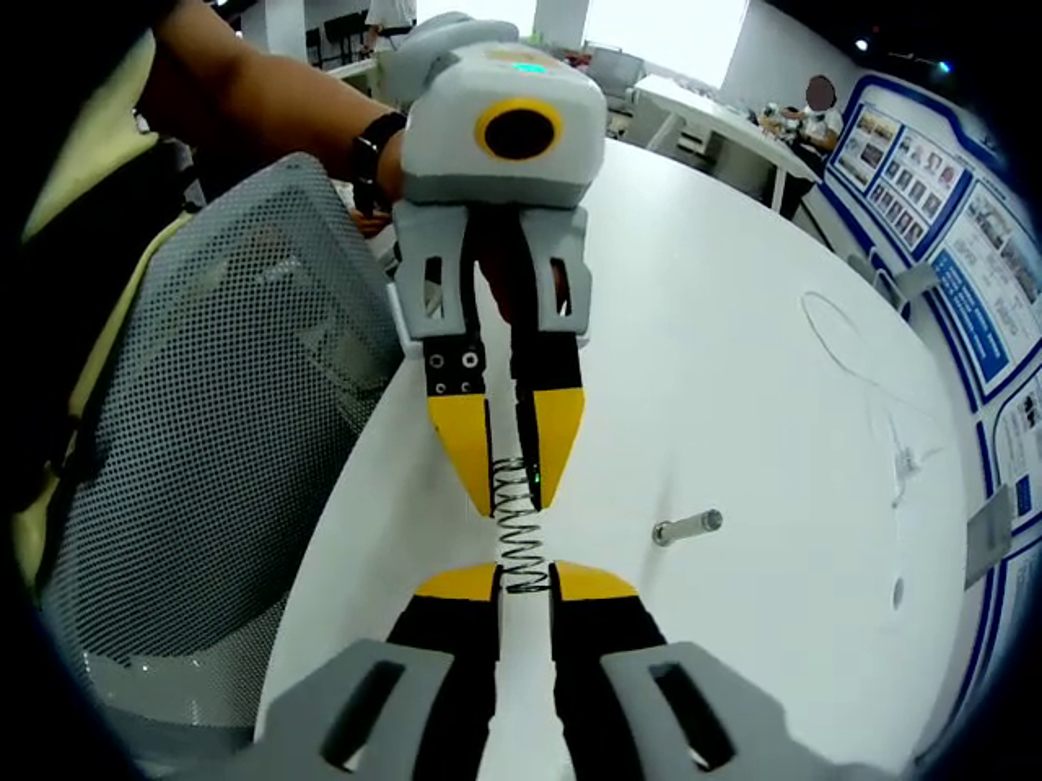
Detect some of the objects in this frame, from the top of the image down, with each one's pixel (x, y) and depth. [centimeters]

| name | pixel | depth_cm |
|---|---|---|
| black wristband | [368, 147] | 14.6 |
| silver metal cylinder | [666, 532] | 18.7 |

